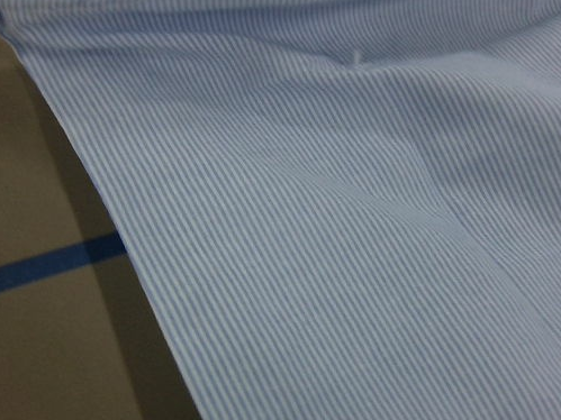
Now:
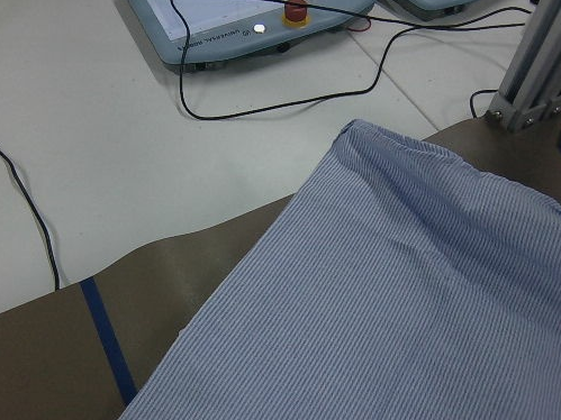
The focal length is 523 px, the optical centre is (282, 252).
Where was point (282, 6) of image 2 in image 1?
out of view
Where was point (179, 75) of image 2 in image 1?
out of view
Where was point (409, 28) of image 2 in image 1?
out of view
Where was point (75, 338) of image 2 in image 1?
out of view
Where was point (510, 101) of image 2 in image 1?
out of view
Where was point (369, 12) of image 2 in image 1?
out of view
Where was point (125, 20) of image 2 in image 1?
out of view
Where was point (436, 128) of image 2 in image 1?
out of view
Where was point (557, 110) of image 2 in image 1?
out of view
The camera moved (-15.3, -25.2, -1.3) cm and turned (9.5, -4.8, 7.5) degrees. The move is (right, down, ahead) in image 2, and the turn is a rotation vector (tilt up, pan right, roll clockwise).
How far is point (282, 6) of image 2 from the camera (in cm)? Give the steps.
In image 1: out of view, so can't triangulate
Estimated depth ≈ 66.3 cm
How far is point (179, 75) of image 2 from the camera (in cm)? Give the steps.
In image 1: out of view, so can't triangulate
Estimated depth ≈ 64.5 cm
